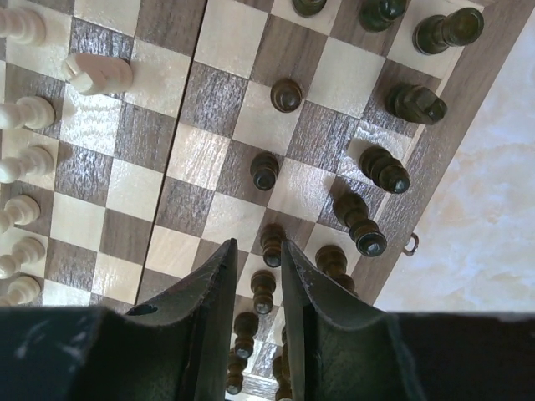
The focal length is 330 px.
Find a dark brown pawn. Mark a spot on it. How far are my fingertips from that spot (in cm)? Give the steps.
Where the fingertips would meet: pixel (259, 247), depth ≈ 14.9 cm
Dark brown pawn: pixel (246, 322), depth ≈ 20.5 cm
Ahead = object depth - fingertip depth = 20.5 - 14.9 = 5.6 cm
Right of the fingertips ≈ -1.0 cm
Down from the fingertips ≈ 5.5 cm
Distance = sqrt(ahead^2 + right^2 + down^2) = sqrt(5.6^2 + (-1.0)^2 + 5.5^2) = 7.9 cm
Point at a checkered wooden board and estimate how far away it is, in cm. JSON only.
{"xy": [127, 169], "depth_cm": 17.8}
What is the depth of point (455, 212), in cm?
21.0
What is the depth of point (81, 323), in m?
0.033
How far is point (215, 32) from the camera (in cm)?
15.3
